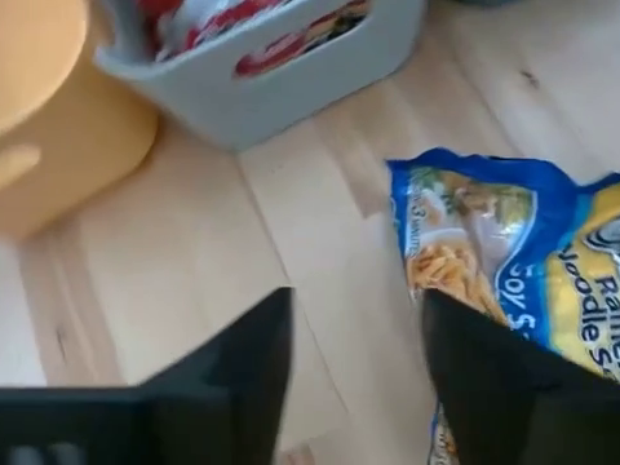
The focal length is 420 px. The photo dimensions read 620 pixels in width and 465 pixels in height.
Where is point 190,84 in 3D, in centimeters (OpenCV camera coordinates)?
(-4.3, -5.3, 15.4)

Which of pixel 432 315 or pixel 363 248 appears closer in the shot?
pixel 432 315

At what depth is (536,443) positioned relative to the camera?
59mm

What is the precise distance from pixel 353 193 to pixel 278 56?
0.07 m

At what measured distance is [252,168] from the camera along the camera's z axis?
0.22m

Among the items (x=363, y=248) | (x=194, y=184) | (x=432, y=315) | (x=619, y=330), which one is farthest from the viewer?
(x=194, y=184)

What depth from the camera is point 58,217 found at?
0.788 feet

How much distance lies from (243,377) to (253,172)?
0.17 m

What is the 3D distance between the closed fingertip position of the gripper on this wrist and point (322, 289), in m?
0.09

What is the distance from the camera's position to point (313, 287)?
196 millimetres

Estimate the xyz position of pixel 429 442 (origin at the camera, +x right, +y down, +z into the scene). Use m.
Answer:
(0.047, 0.083, 0.165)

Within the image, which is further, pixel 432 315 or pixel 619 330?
pixel 619 330

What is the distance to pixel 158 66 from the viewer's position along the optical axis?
5.56 inches

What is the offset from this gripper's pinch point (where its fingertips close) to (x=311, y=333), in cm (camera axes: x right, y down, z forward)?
(-1.2, 2.5, 8.0)

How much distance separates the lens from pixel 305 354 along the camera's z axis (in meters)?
0.19

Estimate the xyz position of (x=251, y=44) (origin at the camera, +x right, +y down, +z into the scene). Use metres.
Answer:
(-0.020, -0.065, 0.147)

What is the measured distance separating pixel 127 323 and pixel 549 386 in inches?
7.80

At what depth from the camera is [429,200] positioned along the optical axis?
0.554 feet

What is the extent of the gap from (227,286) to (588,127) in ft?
0.61

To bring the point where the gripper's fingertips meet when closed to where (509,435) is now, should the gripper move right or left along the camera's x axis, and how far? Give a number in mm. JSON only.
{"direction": "right", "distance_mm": 18}

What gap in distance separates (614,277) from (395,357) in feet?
0.29

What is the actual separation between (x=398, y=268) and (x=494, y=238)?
4.5 centimetres

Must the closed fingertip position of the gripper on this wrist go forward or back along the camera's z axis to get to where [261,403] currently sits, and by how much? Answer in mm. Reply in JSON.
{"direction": "back", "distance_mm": 35}

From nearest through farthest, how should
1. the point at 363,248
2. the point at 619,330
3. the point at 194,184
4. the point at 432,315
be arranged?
1. the point at 432,315
2. the point at 619,330
3. the point at 363,248
4. the point at 194,184

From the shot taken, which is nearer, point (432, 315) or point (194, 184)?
point (432, 315)

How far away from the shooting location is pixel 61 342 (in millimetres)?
215

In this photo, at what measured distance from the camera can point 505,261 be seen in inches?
6.42
